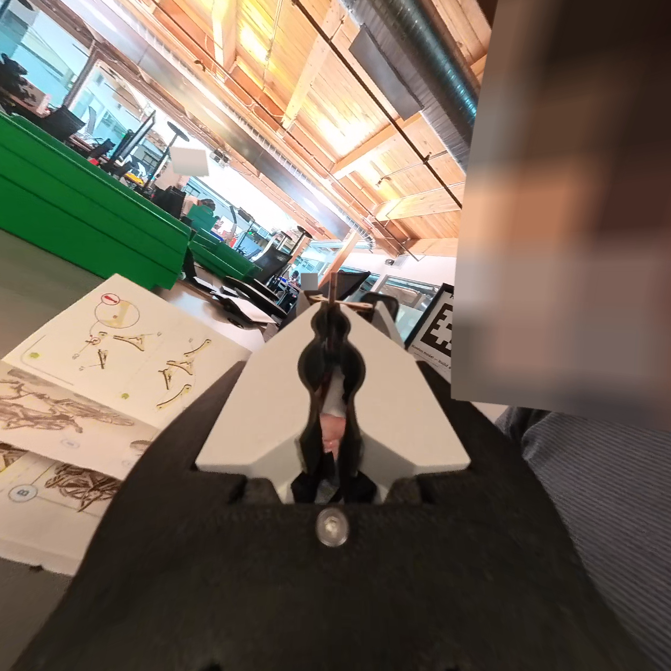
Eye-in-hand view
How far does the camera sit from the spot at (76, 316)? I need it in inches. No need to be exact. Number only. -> 7
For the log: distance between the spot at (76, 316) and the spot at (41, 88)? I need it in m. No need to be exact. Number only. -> 6.96
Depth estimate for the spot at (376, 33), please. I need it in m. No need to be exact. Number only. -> 1.96
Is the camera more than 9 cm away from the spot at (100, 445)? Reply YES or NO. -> YES
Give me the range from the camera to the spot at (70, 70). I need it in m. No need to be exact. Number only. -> 4.43
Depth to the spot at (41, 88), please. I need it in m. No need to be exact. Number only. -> 4.24
